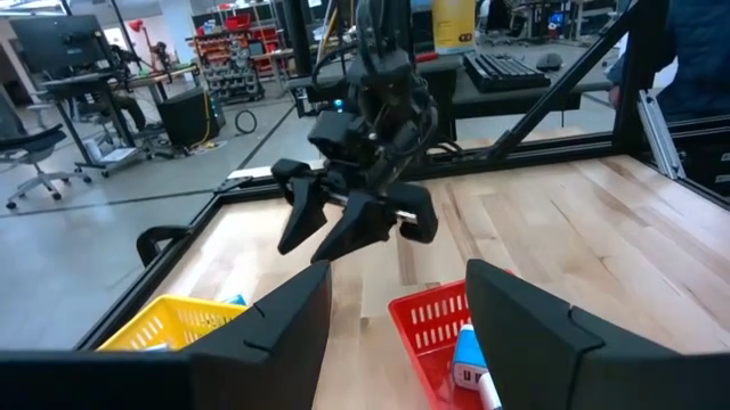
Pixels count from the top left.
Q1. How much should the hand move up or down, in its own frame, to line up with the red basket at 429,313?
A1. 13.2 centimetres down

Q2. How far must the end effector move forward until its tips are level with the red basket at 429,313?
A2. 16.2 centimetres

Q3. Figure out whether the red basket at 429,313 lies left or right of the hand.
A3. right

